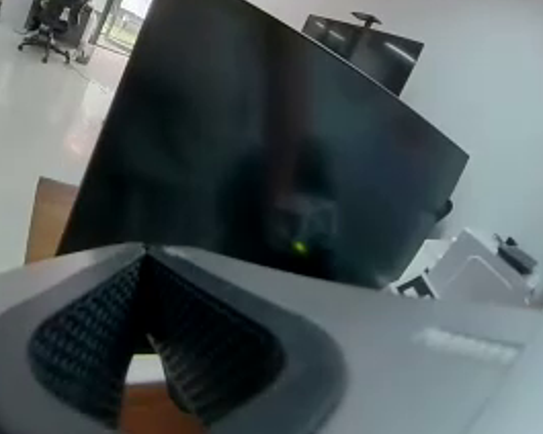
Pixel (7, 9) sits 229.2 centimetres from the camera.
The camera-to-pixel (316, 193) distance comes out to 36.3 centimetres.
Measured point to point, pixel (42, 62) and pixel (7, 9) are 136.9 centimetres apart.
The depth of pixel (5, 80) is 166.4 centimetres.
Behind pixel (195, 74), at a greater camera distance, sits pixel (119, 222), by 3.2 centimetres.
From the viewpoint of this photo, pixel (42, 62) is 228.0 centimetres away.
